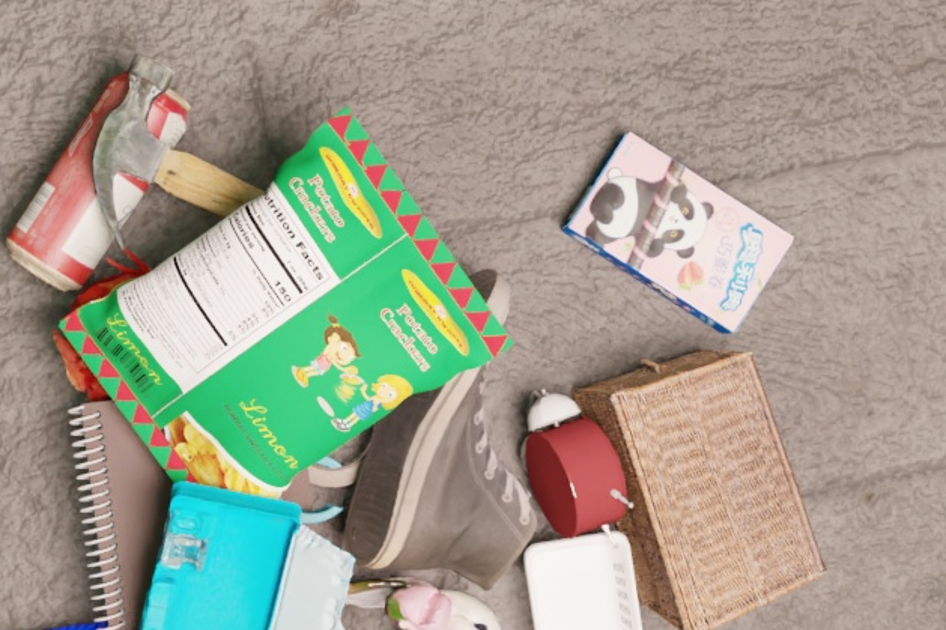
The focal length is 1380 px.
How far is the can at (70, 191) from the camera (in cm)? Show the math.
Edges: (171, 71), (35, 277)
Physical size ≈ 18.5 cm
Apparent size = √((171 − 35)² + (277 − 71)²) = 247 px
Depth = focal length × physical size / apparent size = 1380 × 18.5 / 247 = 103.4 cm
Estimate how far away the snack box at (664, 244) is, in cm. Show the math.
Edges: (594, 177), (764, 286)
Physical size ≈ 15.6 cm
Apparent size = √((764 − 594)² + (286 − 177)²) = 202 px
Depth = focal length × physical size / apparent size = 1380 × 15.6 / 202 = 106.6 cm
